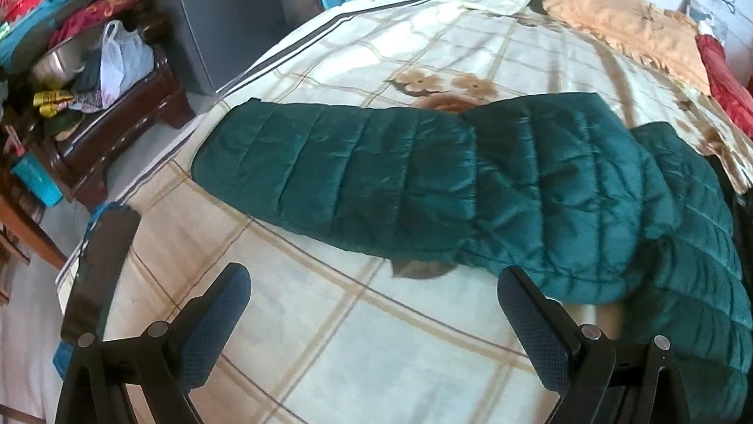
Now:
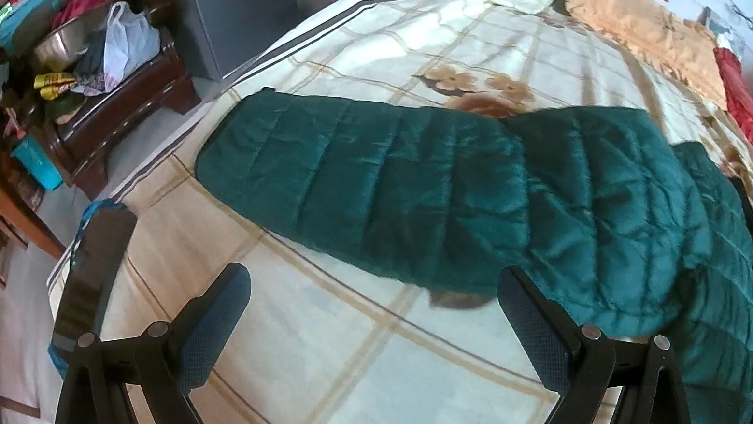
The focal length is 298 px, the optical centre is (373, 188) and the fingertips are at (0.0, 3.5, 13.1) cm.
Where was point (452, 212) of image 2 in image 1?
[406, 192]
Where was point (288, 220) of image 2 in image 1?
[270, 207]
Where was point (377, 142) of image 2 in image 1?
[346, 139]
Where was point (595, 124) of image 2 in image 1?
[544, 109]
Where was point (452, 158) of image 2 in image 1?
[410, 149]
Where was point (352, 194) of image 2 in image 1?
[323, 182]
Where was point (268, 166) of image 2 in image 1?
[253, 164]
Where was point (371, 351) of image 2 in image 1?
[341, 316]
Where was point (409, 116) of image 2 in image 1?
[375, 116]
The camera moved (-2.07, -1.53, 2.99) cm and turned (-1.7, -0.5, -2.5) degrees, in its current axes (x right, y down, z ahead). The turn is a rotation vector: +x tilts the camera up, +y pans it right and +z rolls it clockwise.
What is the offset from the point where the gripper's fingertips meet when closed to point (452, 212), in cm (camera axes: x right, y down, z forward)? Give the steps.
Match in image 1: (406, 192)
Lens distortion: small
Corrected for the turn = (406, 192) rotated by (1.7, 0.5, 2.5) degrees = (409, 185)
Parallax in x = 409 - 452 = -43 px
Pixels from centre = 409 - 373 = 36 px
Depth = (focal length × move right - pixels from centre × move ahead) / parallax = (298 × (-2.07) - 36 × 2.99) / (-43) = (-616.86 - 107.64) / (-43) = -724.5 / (-43) = 16.8 cm
Right of the camera = (x - centre x) × depth / focal length = (452 - 373) × 16.8 / 298 = 4.5 cm
Down from the camera = (y - centre y) × depth / focal length = (212 - 188) × 16.8 / 298 = 1.4 cm
From the fingertips = (right, down, depth) - fingertips = (4.5, 1.4, 16.8) - (0.0, 3.5, 13.1) = (4.5, -2.1, 3.7) cm
Would the fingertips close on that exact spot? no
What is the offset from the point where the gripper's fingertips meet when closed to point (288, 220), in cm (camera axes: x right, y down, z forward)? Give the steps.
Match in image 1: (270, 207)
Lens distortion: small
Corrected for the turn = (270, 207) rotated by (1.7, 0.5, 2.5) degrees = (272, 194)
Parallax in y = 194 - 220 = -26 px
Pixels from centre = 194 - 188 = 6 px
Depth = (focal length × move down - pixels from centre × move ahead) / parallax = (298 × (-1.53) - 6 × 2.99) / (-26) = (-455.94 - 17.94) / (-26) = -473.88 / (-26) = 18.2 cm
Right of the camera ≈ -5.4 cm
Down from the camera ≈ 2.0 cm
From the fingertips = (right, down, depth) - fingertips = (-5.4, 2.0, 18.2) - (0.0, 3.5, 13.1) = (-5.4, -1.5, 5.1) cm
Would the fingertips close on that exact spot? no
